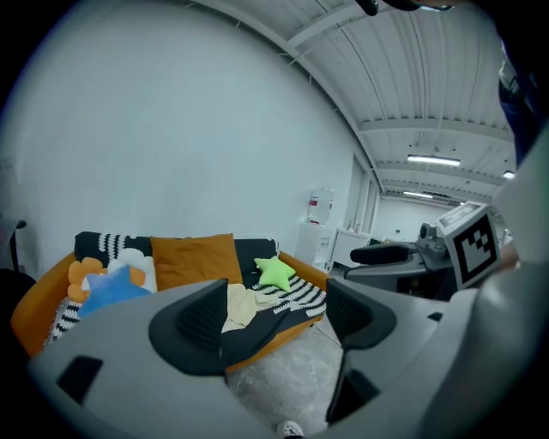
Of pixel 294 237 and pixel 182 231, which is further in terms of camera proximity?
pixel 294 237

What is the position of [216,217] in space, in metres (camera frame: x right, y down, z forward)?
(-0.427, -0.011, 0.878)

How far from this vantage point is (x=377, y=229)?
15.788ft

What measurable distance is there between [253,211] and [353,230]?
77.88 inches

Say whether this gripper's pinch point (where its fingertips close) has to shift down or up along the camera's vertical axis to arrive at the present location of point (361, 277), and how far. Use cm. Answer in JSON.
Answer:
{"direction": "down", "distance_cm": 2.0}

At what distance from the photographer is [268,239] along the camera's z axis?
1.183m

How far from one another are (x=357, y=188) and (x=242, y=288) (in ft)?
11.792

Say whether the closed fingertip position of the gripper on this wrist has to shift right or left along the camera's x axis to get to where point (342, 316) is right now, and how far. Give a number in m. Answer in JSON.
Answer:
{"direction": "right", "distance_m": 0.030}

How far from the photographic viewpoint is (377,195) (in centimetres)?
447.4

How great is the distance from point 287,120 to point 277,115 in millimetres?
136

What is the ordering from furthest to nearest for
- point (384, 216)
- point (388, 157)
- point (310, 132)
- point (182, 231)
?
point (384, 216), point (388, 157), point (310, 132), point (182, 231)

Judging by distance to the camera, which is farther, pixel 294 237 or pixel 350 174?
pixel 350 174

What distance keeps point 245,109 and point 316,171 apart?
3.476 feet

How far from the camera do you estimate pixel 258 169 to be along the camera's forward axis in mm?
1027

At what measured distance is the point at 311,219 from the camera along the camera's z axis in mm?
1471

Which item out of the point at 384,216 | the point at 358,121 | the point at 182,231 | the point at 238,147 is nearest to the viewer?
the point at 182,231

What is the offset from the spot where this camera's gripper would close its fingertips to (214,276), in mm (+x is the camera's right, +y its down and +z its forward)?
(-360, 278, 558)

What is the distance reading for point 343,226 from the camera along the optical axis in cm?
275.6

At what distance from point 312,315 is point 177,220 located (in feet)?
3.394

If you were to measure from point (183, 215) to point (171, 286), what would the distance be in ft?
1.429

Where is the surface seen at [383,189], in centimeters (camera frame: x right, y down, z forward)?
(459.4, -124.3, 455.3)

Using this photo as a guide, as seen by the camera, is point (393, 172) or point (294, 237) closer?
point (294, 237)

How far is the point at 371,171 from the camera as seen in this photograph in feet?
11.046

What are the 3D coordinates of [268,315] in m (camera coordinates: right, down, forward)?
(-0.044, 0.516, 0.600)

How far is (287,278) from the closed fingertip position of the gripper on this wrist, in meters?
0.877

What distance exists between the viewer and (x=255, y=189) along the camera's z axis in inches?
41.07

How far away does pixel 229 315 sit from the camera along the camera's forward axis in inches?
20.69
